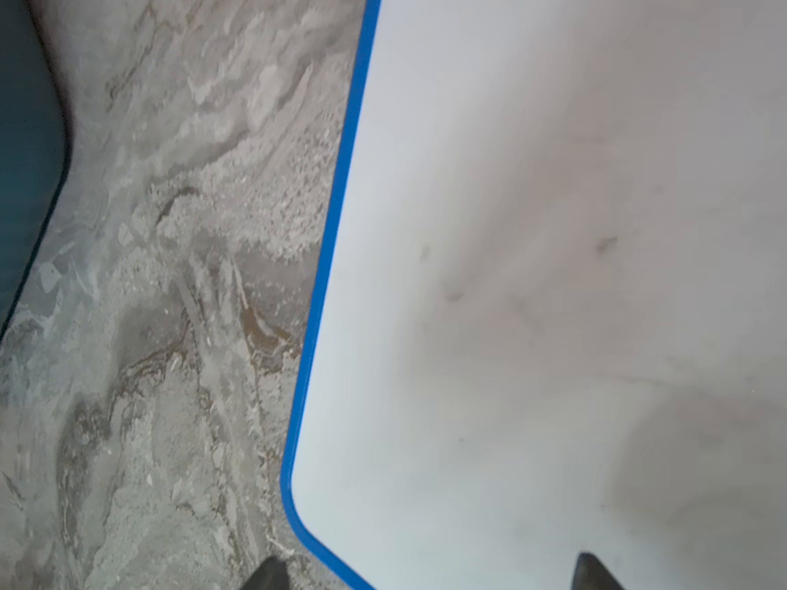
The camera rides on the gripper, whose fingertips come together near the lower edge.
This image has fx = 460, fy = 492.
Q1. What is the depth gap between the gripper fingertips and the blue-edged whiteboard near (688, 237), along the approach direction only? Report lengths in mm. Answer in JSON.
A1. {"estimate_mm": 38}

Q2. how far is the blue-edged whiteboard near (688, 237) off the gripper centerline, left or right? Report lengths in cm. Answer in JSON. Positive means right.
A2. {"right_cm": 5.7}

